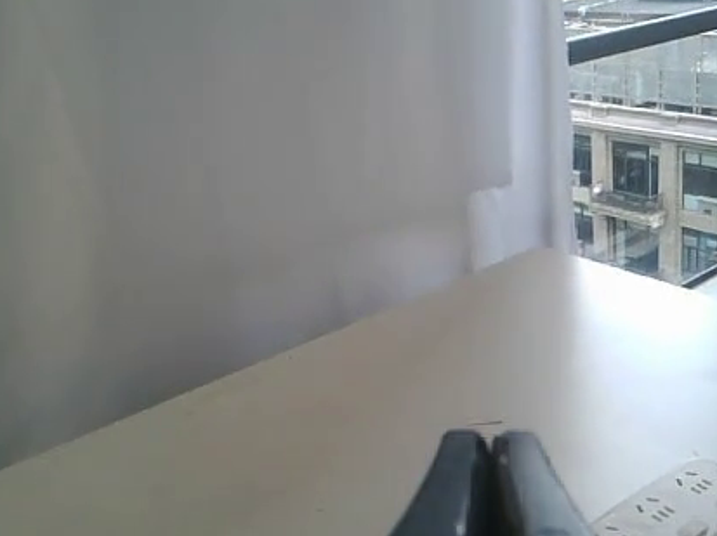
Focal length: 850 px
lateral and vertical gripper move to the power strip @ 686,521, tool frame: 13 cm to the right / 26 cm down
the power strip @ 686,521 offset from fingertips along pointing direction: 34 cm
